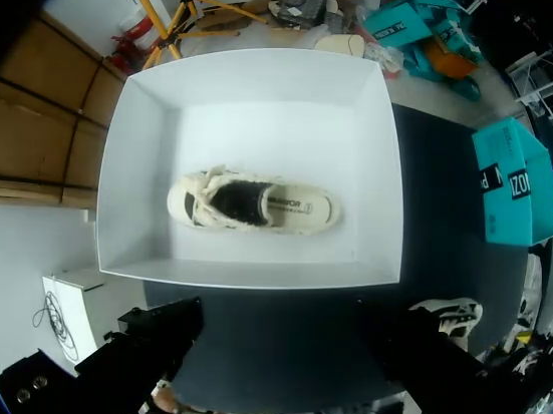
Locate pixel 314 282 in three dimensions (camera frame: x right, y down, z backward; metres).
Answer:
(0.043, 0.085, -0.227)

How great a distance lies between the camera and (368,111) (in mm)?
279

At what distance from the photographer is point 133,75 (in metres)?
0.23

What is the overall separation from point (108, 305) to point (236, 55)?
183.0 cm

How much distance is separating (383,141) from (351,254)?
0.631 ft

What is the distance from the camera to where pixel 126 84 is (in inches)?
8.93

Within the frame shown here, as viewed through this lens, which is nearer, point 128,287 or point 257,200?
point 257,200

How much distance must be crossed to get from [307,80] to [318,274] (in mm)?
293

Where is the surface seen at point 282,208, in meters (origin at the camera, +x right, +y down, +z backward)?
(0.009, 0.002, -0.320)

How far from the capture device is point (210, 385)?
318 mm

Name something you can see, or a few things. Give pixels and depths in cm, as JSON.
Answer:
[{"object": "boxed shoe", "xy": [251, 200], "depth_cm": 27.2}]

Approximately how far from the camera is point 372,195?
283mm

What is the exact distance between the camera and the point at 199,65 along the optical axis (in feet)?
0.81

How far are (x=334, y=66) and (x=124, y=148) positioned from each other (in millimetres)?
332

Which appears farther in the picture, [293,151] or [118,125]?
[293,151]

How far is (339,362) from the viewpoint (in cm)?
32.0

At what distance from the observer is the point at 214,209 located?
269 millimetres

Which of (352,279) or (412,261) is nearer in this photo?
(352,279)
